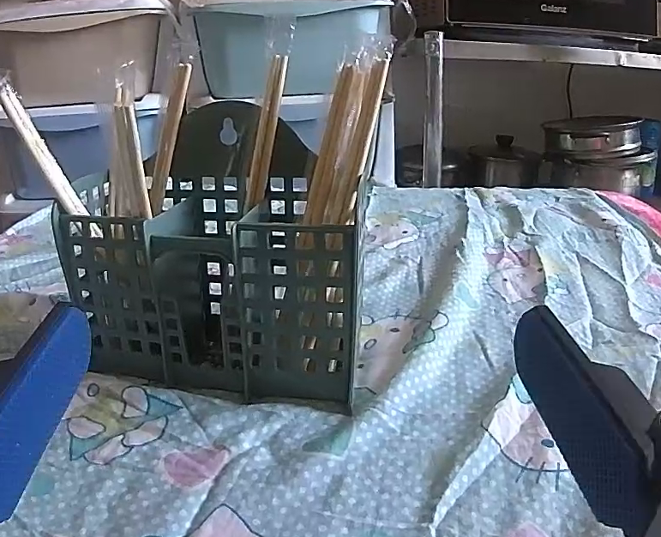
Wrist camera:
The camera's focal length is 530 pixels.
How far away does the spot at pixel (51,337) sit from the point where this was shot (centimetres)? Round it. Tell me briefly.
Answer:
10 cm.
Is the distance from the camera to the spot at pixel (291,151) greater than the distance to the spot at pixel (624,451)? (Y/N)
Answer:
Y.
Estimate depth: the spot at pixel (351,23). In centimetres, please. Round it. Tell me briefly.
Answer:
About 75 cm from the camera.
Depth reading at the spot at pixel (132,262) (centimetres)? Round it. Tell me briefly.
Answer:
Approximately 28 cm.
From the camera, how far is the spot at pixel (555,58) (centimetres)? Round it. Tell me briefly.
Answer:
Maybe 80 cm.
Guess how far the spot at pixel (454,327) is from the lens. In centimetres, please. Round it. Tell me briefly.
Answer:
The spot at pixel (454,327) sits about 36 cm away.
